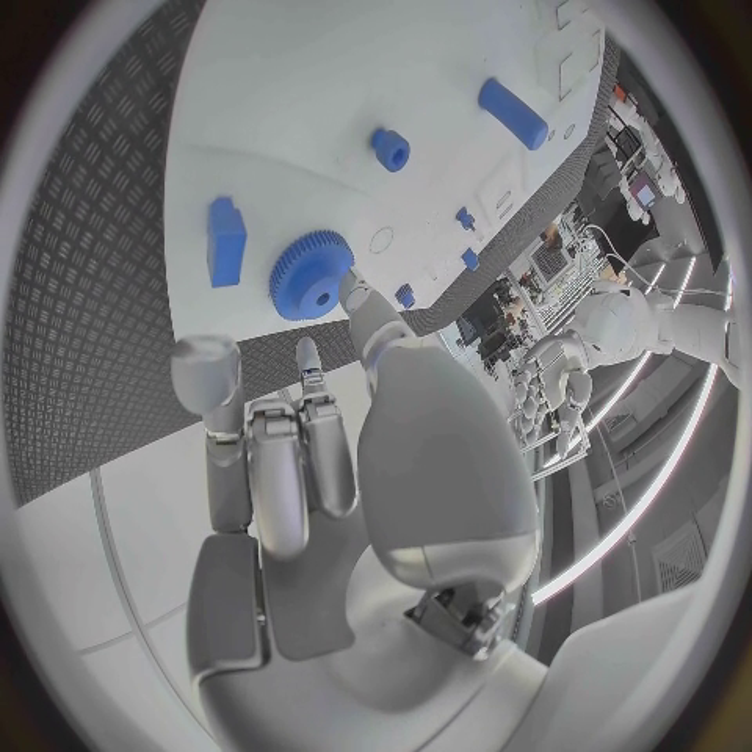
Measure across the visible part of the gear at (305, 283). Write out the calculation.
Actual size ≈ 5.4 cm
Opposite edges: (291, 319), (326, 231)
Apparent size = √((326 - 291)² + (319 - 231)²) = 95 px
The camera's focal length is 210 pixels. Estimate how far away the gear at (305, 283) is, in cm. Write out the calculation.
Distance from the camera = focal length · actual size / apparent size = 210 · 5.4 / 95 = 11.9 cm
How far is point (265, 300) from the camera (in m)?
0.130
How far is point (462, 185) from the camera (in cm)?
14.9
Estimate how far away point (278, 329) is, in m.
0.167
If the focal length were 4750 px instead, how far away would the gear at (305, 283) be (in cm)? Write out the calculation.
Distance from the camera = focal length · actual size / apparent size = 4750 · 5.4 / 95 = 270.0 cm
